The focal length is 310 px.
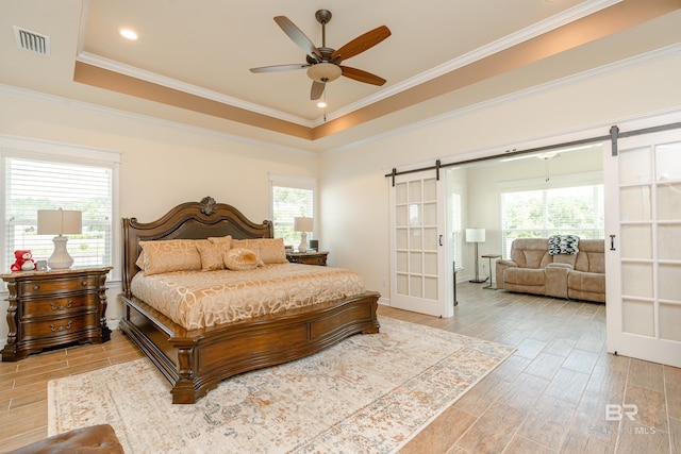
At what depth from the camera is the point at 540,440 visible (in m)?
1.82

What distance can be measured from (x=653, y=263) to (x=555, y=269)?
114 inches

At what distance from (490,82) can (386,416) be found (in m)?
3.32

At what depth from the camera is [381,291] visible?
529 cm

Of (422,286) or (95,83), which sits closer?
(95,83)

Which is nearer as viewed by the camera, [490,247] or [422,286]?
[422,286]

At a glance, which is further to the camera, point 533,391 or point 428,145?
point 428,145

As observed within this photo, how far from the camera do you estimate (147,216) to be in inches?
169

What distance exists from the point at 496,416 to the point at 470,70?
3.26 meters

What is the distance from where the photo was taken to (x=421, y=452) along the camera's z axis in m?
1.74

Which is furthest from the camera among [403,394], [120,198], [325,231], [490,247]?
[490,247]

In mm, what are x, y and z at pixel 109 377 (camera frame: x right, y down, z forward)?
(-1946, 1271, 2631)

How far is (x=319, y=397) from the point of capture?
2.31 m

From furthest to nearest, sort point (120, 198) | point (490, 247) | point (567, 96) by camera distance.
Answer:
point (490, 247) → point (120, 198) → point (567, 96)

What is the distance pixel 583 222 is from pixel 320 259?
17.3ft

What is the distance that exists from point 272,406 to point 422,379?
1.22 meters

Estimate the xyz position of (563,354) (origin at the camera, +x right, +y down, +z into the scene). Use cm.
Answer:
(219, 125, 307)

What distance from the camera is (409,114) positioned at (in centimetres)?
425

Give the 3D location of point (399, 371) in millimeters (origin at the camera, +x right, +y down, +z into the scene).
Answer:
(514, 1258, 2721)

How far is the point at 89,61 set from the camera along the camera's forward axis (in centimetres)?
334

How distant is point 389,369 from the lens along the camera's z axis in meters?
2.76

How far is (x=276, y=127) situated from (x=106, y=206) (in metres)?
2.56

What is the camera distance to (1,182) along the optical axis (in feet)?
11.0
